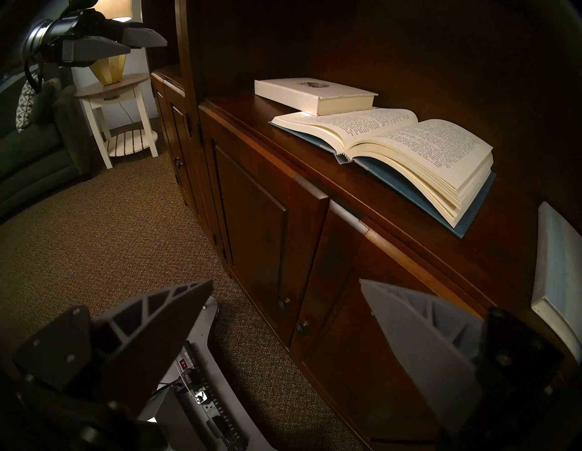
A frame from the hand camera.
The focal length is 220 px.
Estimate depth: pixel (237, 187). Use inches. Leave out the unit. 18.6
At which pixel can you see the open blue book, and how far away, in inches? (393, 145), 9.4 in
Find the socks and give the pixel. no socks in view
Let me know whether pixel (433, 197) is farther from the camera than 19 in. no
